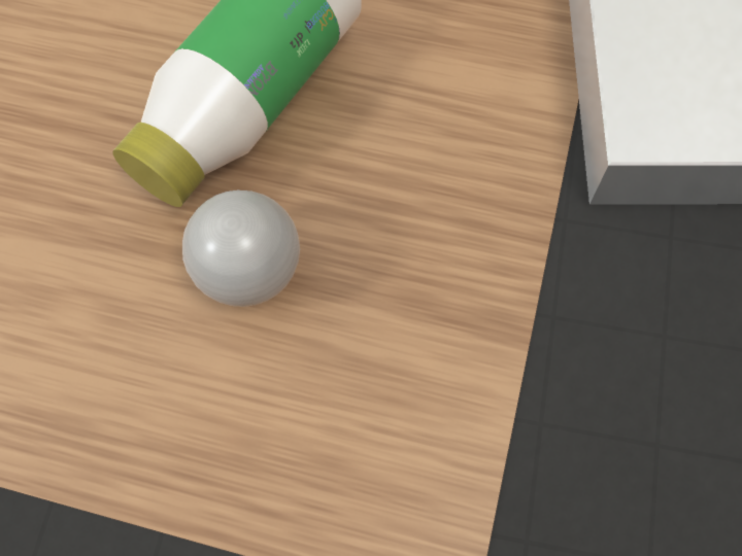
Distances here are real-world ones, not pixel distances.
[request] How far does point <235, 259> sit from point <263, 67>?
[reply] 7.4 cm
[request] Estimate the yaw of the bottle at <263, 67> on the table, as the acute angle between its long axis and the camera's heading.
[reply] 37°
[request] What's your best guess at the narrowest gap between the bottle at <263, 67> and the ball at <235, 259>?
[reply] 0.9 cm
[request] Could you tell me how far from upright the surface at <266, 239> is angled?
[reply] 54°
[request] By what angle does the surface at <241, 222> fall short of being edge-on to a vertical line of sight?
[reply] 81°
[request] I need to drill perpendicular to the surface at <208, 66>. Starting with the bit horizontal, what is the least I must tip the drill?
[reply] 84°
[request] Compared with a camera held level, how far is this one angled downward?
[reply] 68°
